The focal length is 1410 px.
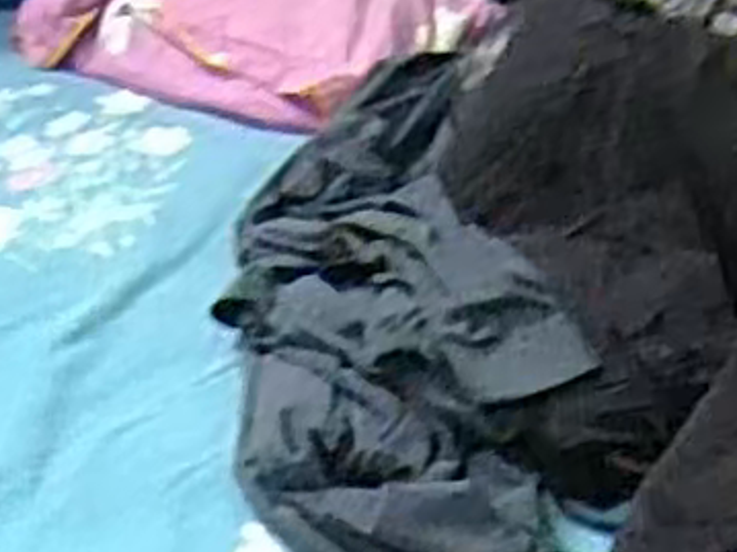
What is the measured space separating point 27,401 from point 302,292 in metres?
0.165

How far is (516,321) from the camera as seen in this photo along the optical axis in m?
0.696

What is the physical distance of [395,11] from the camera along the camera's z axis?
1.097 m

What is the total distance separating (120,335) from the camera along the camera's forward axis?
82.7 cm

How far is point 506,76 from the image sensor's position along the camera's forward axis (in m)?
0.802

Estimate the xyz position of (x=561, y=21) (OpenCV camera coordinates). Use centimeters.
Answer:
(10.4, -13.8, 80.1)

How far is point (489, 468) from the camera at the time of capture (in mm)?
660

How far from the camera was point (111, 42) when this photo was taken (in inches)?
47.27

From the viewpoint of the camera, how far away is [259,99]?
3.586ft

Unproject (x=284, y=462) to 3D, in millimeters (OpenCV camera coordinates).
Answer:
(-38, 84, 633)

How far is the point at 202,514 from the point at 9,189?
0.442 m

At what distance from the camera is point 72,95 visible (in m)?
1.170

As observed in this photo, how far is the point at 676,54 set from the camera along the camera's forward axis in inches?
27.82

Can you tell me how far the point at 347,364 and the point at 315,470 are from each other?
3.74 inches

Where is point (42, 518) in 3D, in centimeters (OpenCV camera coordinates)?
(-16.0, 11.9, 67.4)
